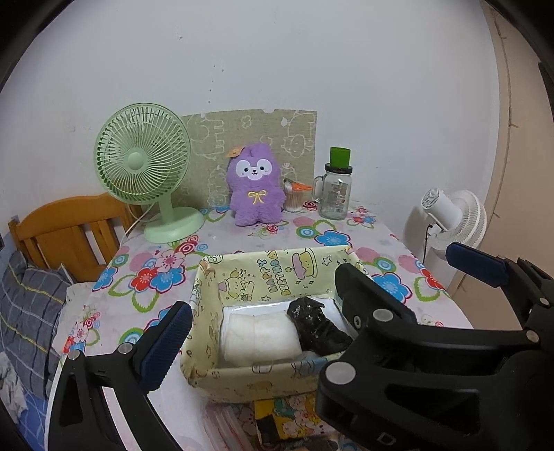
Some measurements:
Would the green fan located at (143, 144) need a longer hook than the purple plush toy located at (252, 172) to pull it in to the camera?
(a) yes (b) no

b

If the green fan located at (143, 144) and the purple plush toy located at (252, 172) were slid sideways until both sat on one line of sight from the camera, which would block the view of the other, the purple plush toy located at (252, 172) or the green fan located at (143, 144)?
(a) the green fan (b) the purple plush toy

a

Dragging a cursor across the photo from the left edge to the right edge, which would it pass first, the purple plush toy located at (252, 172) or the green fan located at (143, 144)?
(a) the purple plush toy (b) the green fan

b

If the purple plush toy located at (252, 172) and the green fan located at (143, 144) got mixed up and traded places, where would the purple plush toy located at (252, 172) sit relative to the green fan located at (143, 144) afterward, right or left?
(a) left (b) right

a

